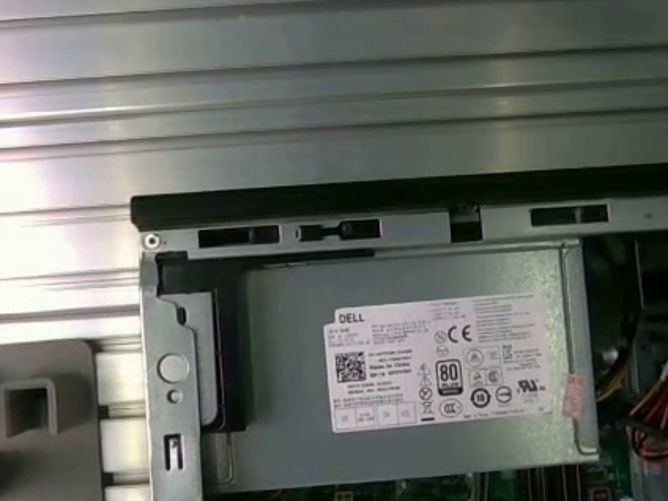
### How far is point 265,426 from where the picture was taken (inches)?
8.2

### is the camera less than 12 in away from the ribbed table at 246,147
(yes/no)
No.

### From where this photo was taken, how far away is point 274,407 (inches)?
8.3

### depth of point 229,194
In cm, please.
20.7

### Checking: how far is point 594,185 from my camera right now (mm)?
222

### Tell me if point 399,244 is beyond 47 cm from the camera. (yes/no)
No.

